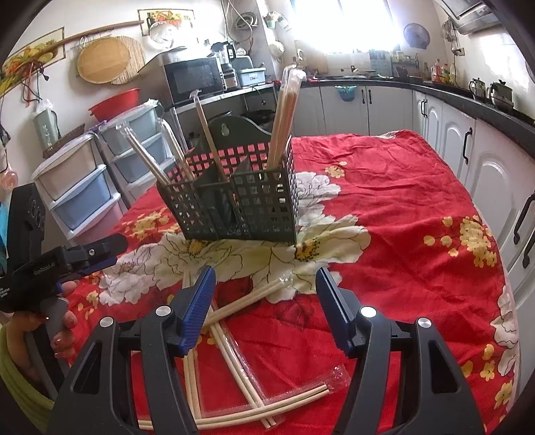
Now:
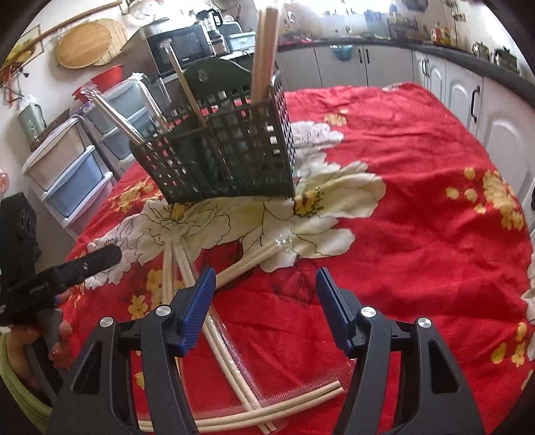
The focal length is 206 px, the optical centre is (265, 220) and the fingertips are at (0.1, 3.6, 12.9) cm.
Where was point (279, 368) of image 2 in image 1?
[280, 375]
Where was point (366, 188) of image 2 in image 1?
[355, 238]
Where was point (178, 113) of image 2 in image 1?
[199, 160]
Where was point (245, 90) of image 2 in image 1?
[260, 148]
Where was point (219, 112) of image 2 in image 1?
[240, 171]
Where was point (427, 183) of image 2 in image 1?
[407, 234]
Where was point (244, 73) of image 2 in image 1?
[261, 134]
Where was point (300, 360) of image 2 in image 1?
[296, 370]
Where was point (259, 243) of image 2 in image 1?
[266, 281]
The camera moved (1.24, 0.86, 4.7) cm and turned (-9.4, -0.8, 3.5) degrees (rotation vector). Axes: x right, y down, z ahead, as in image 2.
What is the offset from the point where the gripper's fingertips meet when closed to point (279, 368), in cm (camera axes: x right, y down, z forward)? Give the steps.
In image 1: (280, 375)
Lens distortion: too large to triangulate
Depth by eye ≈ 11.0 cm
Right of the camera ≈ 0.9 cm
Down from the camera ≈ 9.8 cm
From the fingertips = (right, down, depth) − fingertips = (0.9, 9.8, 11.0) − (0.1, 3.6, 12.9) = (0.8, 6.2, -1.9) cm
Between the fingers? no
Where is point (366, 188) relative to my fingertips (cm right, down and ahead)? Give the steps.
In image 1: (355, 238)
Lens distortion: too large to triangulate
Depth by eye ≈ 17.9 cm
Right of the camera ≈ 9.7 cm
Down from the camera ≈ -3.1 cm
From the fingertips = (right, down, depth) − fingertips = (9.7, -3.1, 17.9) − (0.1, 3.6, 12.9) = (9.6, -6.7, 5.0) cm
Between the fingers? no
